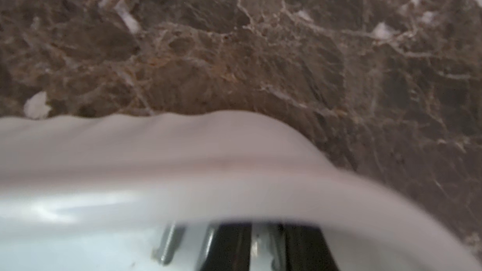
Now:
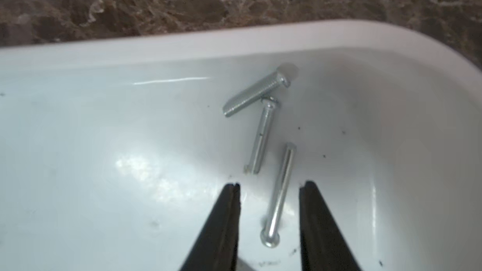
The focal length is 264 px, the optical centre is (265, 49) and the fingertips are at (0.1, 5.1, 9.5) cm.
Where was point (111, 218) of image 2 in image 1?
out of view
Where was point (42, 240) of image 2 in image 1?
out of view
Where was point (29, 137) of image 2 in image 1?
out of view
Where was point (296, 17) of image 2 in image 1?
[231, 60]
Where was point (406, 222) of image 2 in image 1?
out of view
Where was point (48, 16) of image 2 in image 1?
out of view
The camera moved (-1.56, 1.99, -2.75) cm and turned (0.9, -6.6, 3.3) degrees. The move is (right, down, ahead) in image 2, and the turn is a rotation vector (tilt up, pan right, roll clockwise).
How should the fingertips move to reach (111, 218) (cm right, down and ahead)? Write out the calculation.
Same point in image 1: out of view, so can't triangulate
Estimated depth ≈ 12.6 cm
Right of the camera ≈ -7.4 cm
Down from the camera ≈ 7.5 cm
Offset = (right, down, depth) - fingertips = (-7.4, 7.5, 12.6) - (0.1, 5.1, 9.5) = (-7.5, 2.4, 3.1) cm
Is that point where the fingertips would close? no
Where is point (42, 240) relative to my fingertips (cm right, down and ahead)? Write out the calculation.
Same point in image 1: out of view, so can't triangulate
Estimated depth ≈ 12.6 cm
Right of the camera ≈ -10.7 cm
Down from the camera ≈ 8.5 cm
Offset = (right, down, depth) - fingertips = (-10.7, 8.5, 12.6) - (0.1, 5.1, 9.5) = (-10.8, 3.4, 3.1) cm
Is that point where the fingertips would close? no
